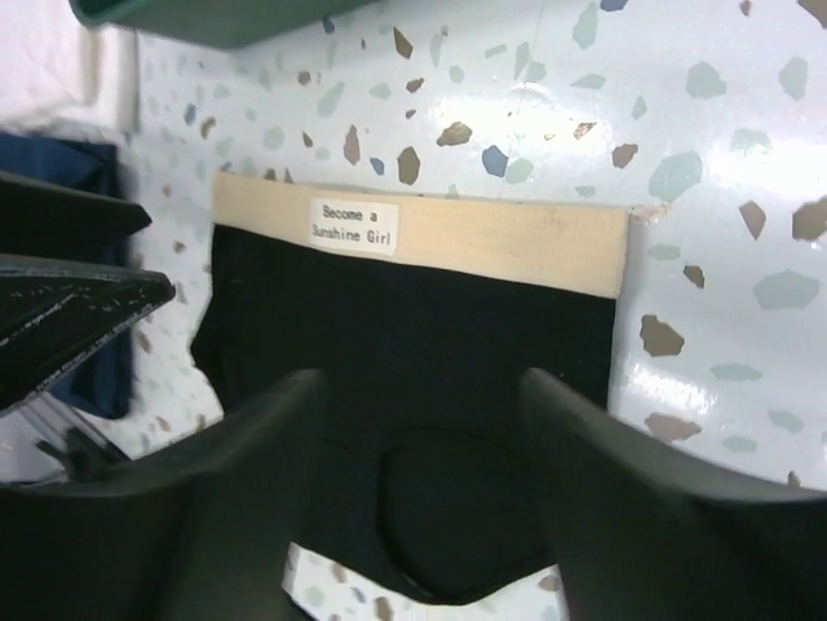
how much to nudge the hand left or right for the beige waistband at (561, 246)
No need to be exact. right 6 centimetres
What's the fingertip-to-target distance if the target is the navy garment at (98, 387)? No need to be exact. 41 centimetres
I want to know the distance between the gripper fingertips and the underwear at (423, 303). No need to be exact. 12 centimetres
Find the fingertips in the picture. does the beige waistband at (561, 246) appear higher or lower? higher
